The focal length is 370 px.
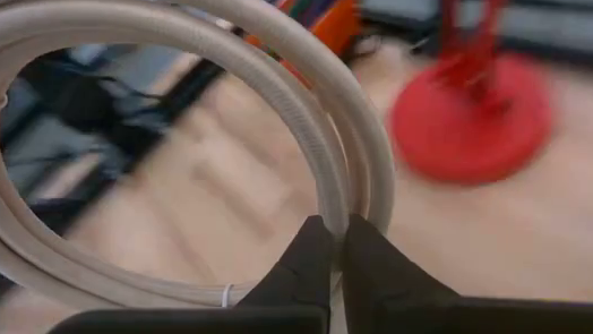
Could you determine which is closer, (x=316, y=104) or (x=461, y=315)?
(x=461, y=315)

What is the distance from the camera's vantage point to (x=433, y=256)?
1.018ft

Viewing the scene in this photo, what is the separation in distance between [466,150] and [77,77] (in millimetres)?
510

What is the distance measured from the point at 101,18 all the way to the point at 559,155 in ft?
1.147

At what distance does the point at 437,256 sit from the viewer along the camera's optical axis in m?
0.309

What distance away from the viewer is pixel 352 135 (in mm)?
97

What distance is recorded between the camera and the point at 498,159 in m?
0.306

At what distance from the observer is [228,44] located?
0.084 metres

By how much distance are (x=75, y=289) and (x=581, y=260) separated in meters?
0.311

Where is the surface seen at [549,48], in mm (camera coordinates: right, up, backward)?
(243, 114, -352)

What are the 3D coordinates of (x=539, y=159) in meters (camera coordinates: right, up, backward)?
(0.208, 0.007, -0.314)

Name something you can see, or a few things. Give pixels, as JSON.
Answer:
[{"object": "cream coiled cable", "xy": [162, 97]}]

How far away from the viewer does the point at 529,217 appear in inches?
11.52

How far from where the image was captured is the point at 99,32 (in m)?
0.086

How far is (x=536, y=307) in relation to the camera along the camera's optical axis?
0.036 metres

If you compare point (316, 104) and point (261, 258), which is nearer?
point (316, 104)

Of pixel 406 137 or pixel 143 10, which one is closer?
pixel 143 10

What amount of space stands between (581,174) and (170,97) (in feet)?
1.975
